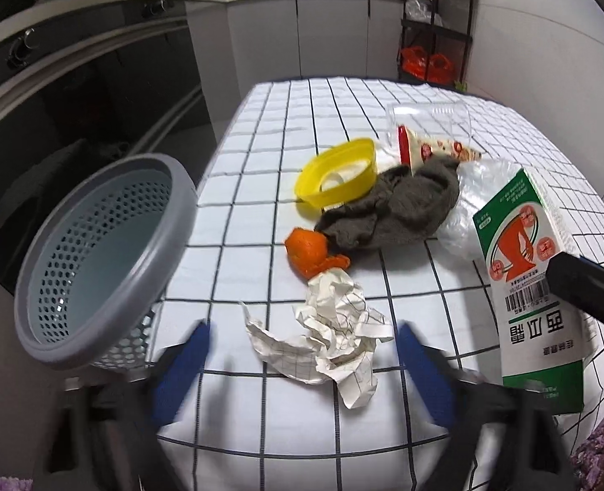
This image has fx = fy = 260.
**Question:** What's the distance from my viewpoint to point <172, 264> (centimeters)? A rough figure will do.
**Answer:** 17 centimeters

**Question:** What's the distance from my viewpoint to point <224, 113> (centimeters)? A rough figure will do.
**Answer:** 105 centimeters

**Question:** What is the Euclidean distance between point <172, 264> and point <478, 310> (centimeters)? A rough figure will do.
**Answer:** 22 centimeters

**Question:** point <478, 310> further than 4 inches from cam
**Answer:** Yep

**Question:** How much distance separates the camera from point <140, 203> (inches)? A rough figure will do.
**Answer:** 12 inches

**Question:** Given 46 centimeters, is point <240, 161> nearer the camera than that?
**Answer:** Yep

